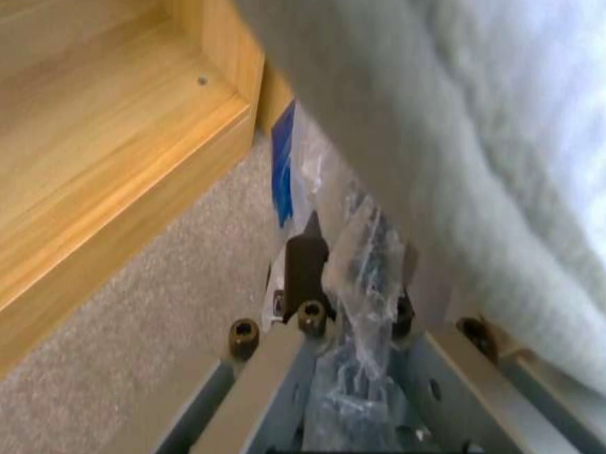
In camera coordinates, the spot at pixel (x=212, y=443) has a depth of 6.8 centimeters.
The camera is separated from the spot at pixel (x=87, y=355) by 40.5 centimeters.
Between the spot at pixel (x=191, y=3) and the spot at pixel (x=158, y=451), the nearer to the camera turns out to be the spot at pixel (x=158, y=451).
